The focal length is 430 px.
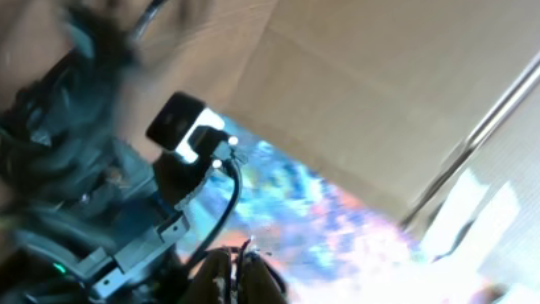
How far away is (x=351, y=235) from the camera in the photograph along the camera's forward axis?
986 mm

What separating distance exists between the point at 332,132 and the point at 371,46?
19.1cm

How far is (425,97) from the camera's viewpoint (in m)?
0.800

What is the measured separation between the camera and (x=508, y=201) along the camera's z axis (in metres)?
0.842

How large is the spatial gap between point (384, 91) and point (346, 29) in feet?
0.450

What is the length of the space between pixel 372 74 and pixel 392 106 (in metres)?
0.072

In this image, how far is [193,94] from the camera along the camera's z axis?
0.623m

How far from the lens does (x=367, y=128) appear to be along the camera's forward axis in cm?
85.9

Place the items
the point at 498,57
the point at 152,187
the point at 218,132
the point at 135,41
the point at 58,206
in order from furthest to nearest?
the point at 498,57 → the point at 135,41 → the point at 218,132 → the point at 152,187 → the point at 58,206

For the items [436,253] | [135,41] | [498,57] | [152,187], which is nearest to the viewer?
[152,187]

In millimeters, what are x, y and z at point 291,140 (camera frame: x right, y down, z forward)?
(43, -25, 922)

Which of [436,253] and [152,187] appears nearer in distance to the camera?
[152,187]

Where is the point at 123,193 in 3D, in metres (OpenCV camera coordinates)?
(-0.085, 0.024, 0.245)

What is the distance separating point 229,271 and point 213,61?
55.7 cm

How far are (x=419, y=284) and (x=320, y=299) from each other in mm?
241

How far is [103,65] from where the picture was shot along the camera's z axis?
0.663ft

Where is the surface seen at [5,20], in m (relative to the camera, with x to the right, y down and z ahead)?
(-0.143, -0.071, 0.216)

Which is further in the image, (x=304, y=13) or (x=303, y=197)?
(x=303, y=197)

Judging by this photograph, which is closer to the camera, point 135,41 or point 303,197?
point 135,41

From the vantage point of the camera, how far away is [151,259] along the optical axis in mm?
245

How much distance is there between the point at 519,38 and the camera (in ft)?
2.347

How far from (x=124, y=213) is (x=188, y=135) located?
0.214ft

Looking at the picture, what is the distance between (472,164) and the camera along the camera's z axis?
83.1 cm
